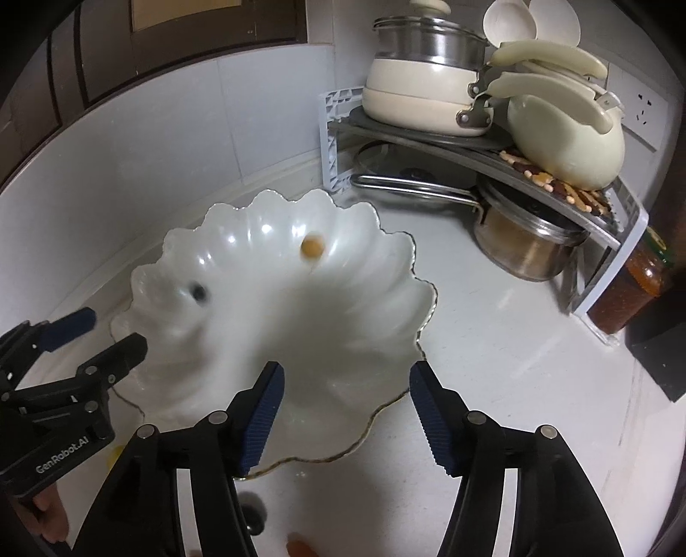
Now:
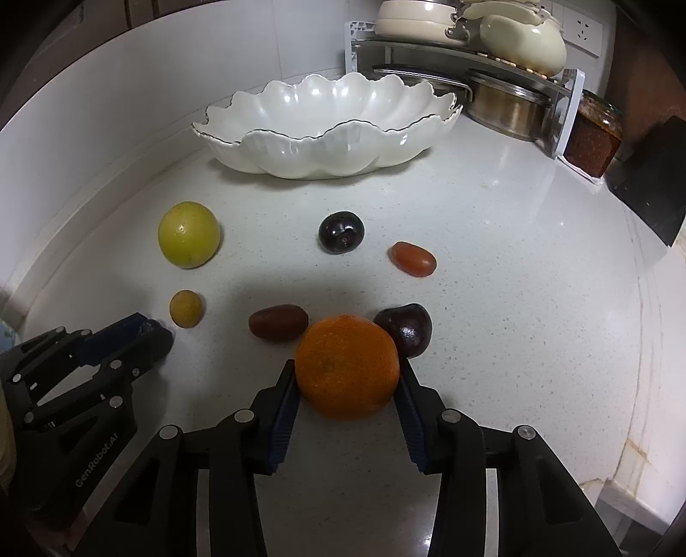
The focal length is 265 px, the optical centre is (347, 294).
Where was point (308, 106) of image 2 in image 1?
[258, 251]
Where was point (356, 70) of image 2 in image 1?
[333, 165]
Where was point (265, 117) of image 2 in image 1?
[205, 268]
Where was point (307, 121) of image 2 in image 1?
[254, 277]
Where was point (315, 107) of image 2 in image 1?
[267, 253]
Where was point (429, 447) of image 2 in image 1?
on the gripper
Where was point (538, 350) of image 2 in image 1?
out of view
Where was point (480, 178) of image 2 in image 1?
hidden
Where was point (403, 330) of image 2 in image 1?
out of view
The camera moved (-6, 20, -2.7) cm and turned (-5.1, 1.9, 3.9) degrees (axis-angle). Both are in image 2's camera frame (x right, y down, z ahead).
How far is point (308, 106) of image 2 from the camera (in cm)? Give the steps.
Same point in image 1: (258, 251)
Lens distortion: too large to triangulate
Estimated depth ~ 30.5 cm
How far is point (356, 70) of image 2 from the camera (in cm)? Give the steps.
Same point in image 1: (333, 165)
Lens distortion: too large to triangulate
Estimated depth ~ 35.8 cm
